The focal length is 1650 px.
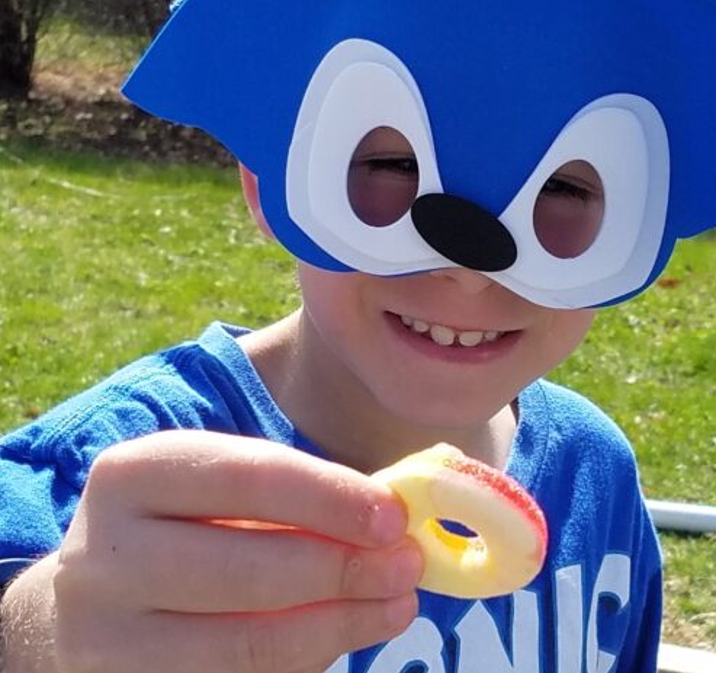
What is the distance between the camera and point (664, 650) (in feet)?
12.8

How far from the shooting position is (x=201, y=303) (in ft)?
21.0

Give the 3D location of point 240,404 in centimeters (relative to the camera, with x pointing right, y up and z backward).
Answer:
(-10, -6, -134)

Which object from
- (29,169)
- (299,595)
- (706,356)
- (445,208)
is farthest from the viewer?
(29,169)

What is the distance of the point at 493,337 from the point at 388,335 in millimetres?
78

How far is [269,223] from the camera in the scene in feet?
4.20

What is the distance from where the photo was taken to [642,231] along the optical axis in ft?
3.98

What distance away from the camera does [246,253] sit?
7145mm

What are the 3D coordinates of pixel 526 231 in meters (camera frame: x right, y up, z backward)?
(0.12, 0.07, -1.17)

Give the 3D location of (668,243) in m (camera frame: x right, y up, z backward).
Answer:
(0.24, 0.07, -1.26)

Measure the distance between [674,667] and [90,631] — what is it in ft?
10.3

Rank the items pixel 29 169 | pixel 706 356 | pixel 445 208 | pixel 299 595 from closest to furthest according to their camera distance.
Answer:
pixel 299 595 < pixel 445 208 < pixel 706 356 < pixel 29 169

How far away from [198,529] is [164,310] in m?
5.49

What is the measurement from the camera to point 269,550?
0.84 m

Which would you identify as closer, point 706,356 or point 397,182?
point 397,182

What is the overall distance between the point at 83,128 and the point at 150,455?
8.70 m

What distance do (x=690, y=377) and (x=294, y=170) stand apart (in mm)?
4933

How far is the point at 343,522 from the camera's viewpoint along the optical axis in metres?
0.84

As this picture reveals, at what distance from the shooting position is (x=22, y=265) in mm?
6790

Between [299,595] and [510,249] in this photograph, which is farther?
[510,249]

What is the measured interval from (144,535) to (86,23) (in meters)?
9.28

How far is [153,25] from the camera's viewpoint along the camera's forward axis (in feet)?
31.6
